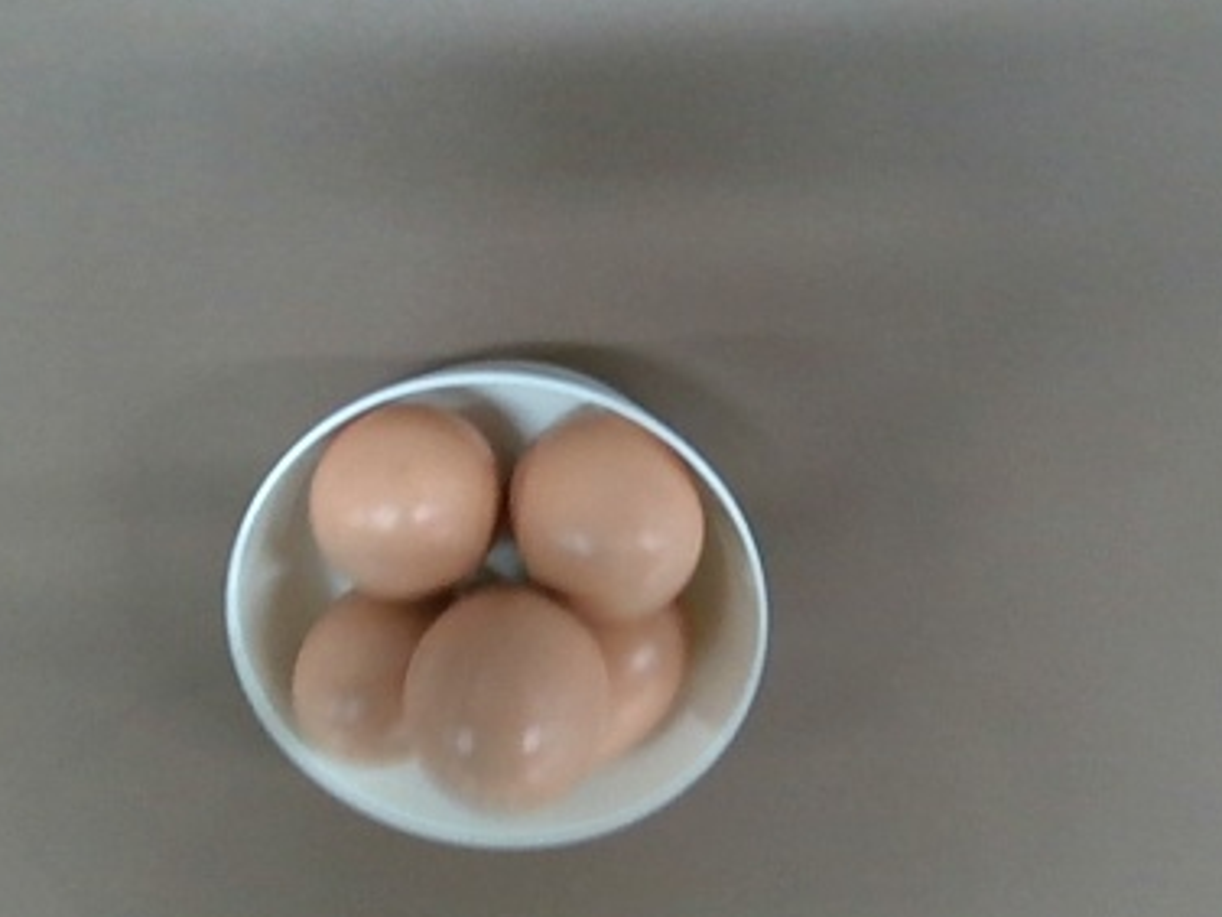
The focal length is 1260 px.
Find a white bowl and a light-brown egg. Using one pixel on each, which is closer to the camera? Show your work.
White bowl: at (277, 590), depth ≈ 29.1 cm
Light-brown egg: at (609, 525), depth ≈ 26.3 cm
Comparison: 26.3 < 29.1
Closer to the camera: light-brown egg
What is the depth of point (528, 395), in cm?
28.9
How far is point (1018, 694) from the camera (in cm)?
34.3
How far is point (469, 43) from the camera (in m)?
0.269
